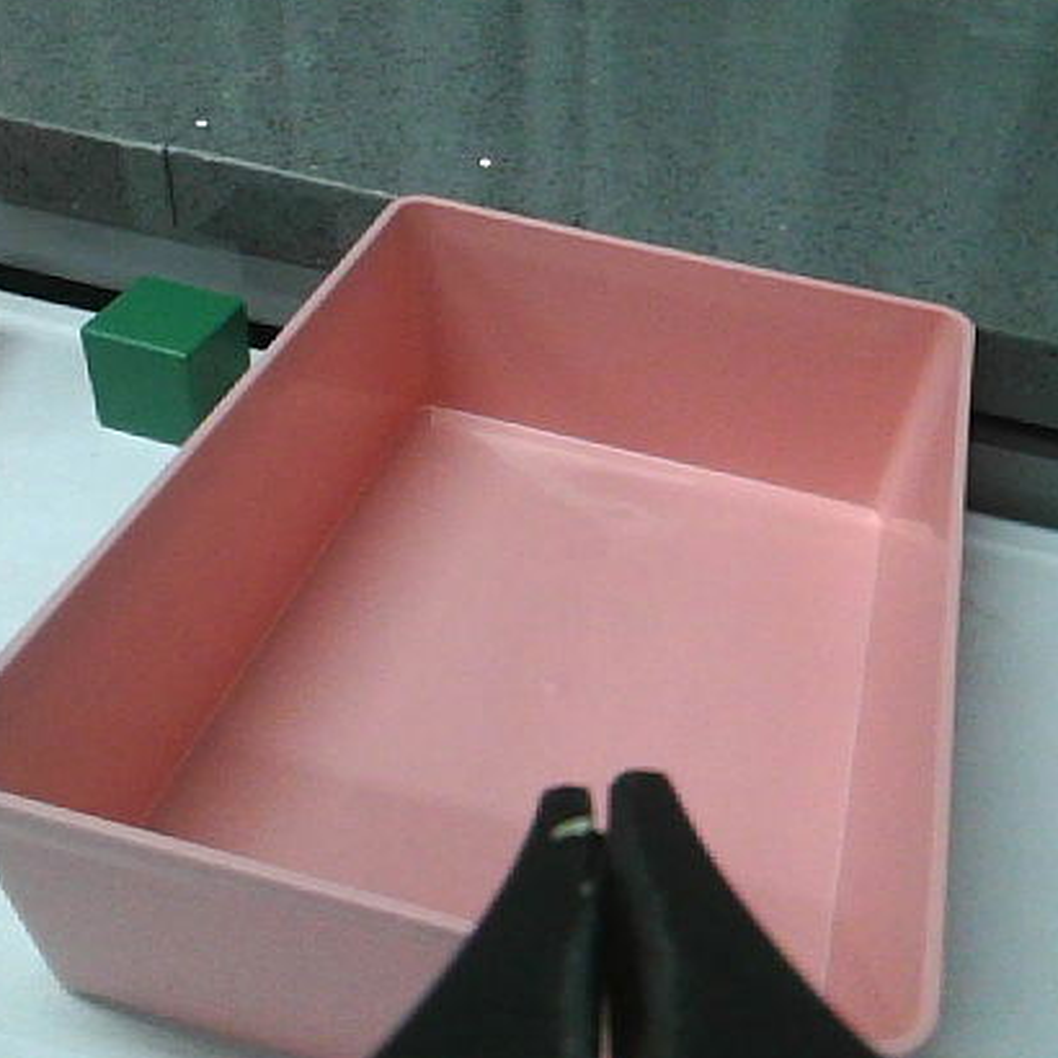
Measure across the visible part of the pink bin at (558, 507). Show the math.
Actual span: about 25.1 cm
Opposite edges: (38, 615), (951, 660)
Apparent span = sqrt((951 - 38)^2 + (660 - 615)^2) = 914 px
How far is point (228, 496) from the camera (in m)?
0.42
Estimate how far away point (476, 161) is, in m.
0.58
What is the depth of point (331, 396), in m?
0.48
